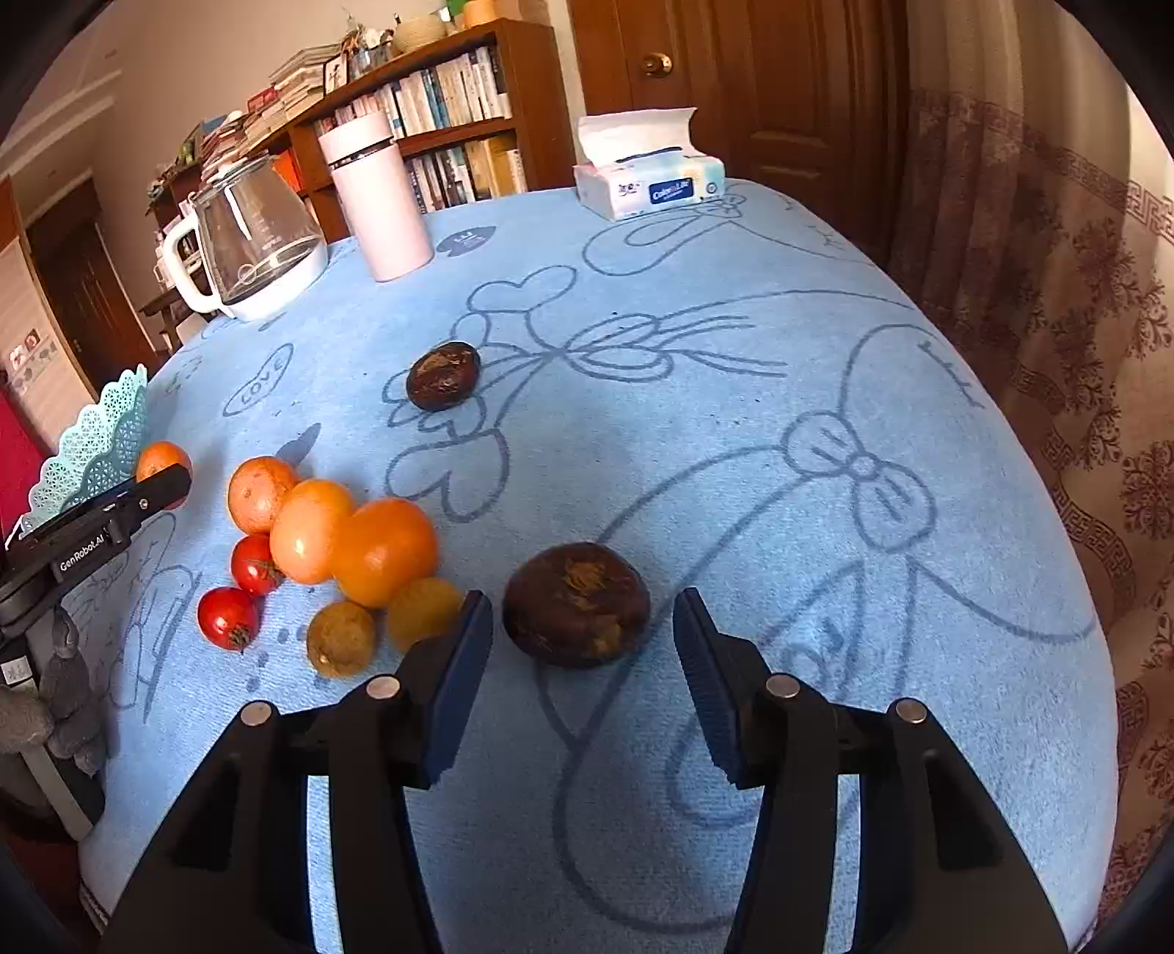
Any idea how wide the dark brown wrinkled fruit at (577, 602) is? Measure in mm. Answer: 40
